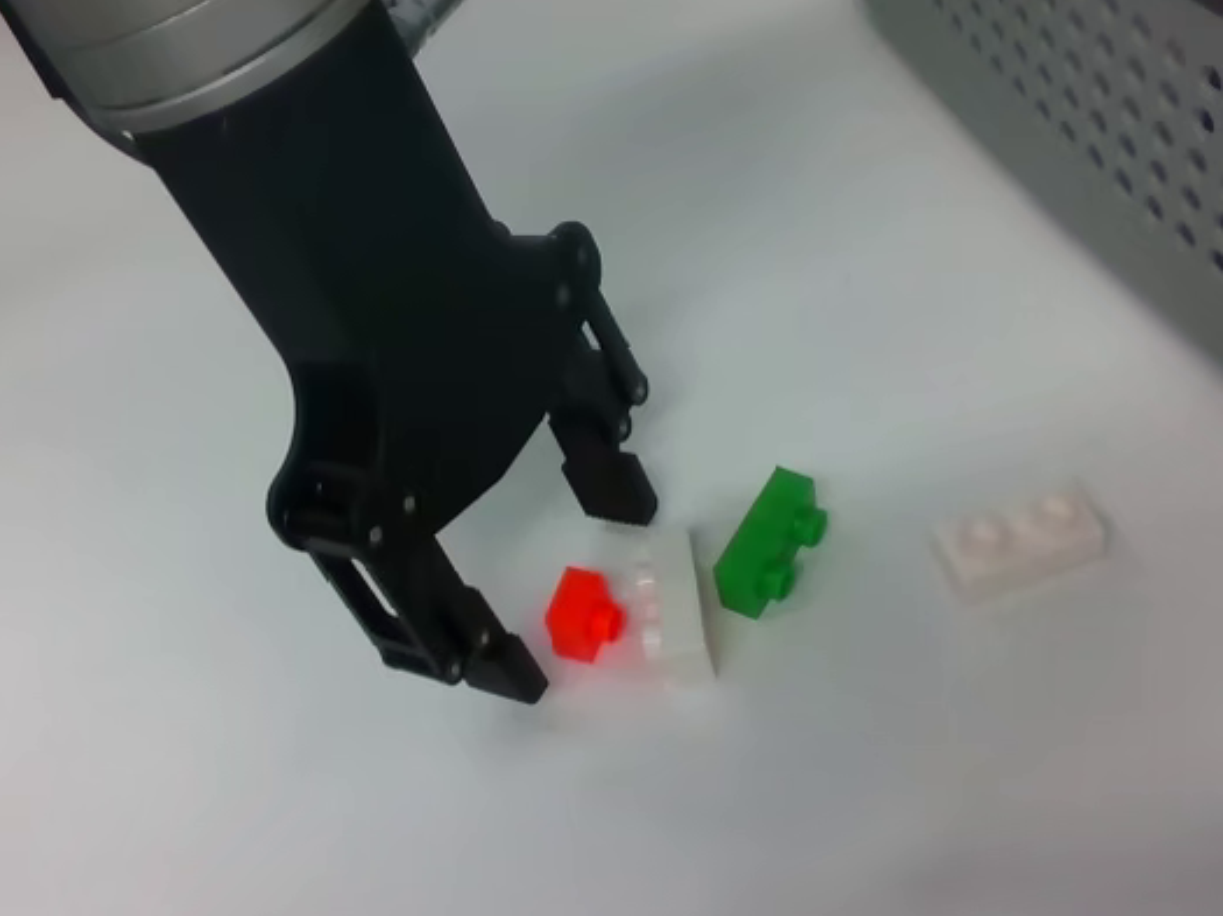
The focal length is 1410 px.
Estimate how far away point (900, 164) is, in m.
0.39
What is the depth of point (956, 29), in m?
0.35
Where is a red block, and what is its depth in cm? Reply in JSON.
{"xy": [585, 611], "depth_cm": 31.6}
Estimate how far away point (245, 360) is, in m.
0.42
